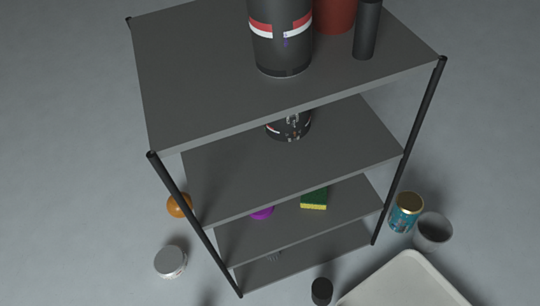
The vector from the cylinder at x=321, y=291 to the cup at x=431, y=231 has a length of 34 centimeters.
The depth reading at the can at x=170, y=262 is 87 centimeters.
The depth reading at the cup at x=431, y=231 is 86 centimeters.
